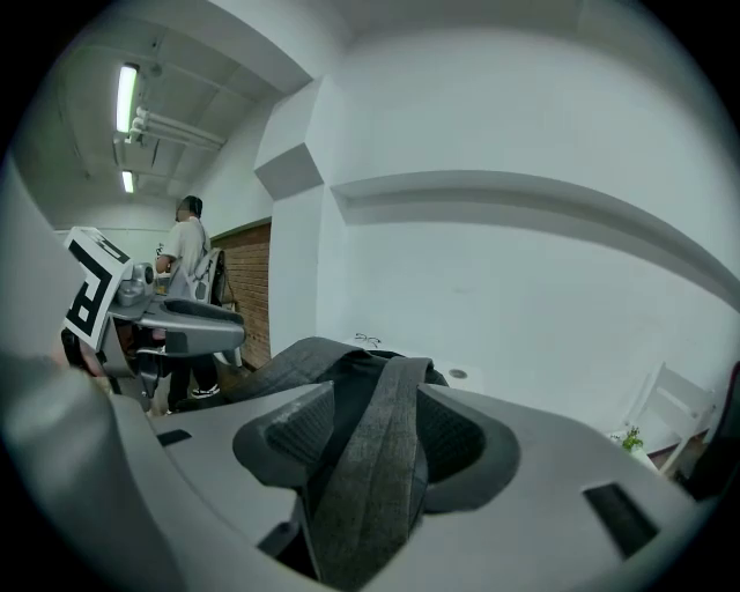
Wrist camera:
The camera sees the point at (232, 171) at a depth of 1.300m.
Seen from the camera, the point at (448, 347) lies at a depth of 0.728m.
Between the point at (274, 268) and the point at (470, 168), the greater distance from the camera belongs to the point at (274, 268).
